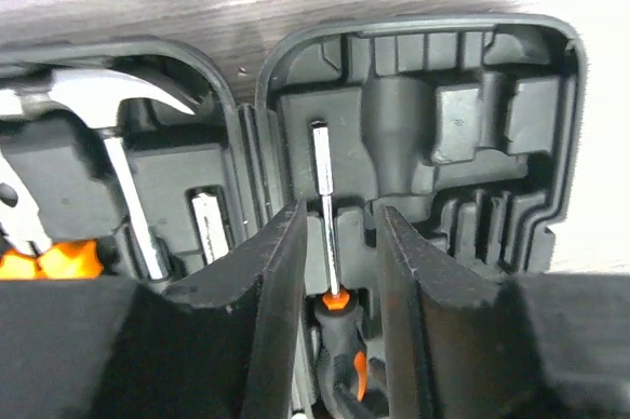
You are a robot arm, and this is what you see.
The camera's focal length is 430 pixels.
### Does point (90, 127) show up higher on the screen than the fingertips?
Yes

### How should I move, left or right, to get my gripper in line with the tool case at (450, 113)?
Right

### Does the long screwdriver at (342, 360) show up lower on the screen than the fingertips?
Yes

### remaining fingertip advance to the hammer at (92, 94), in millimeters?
~39 mm

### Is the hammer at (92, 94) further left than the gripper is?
Yes

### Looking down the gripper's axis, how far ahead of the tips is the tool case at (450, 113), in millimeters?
~53 mm

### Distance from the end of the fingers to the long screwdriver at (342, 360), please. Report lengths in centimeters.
~13.3 cm

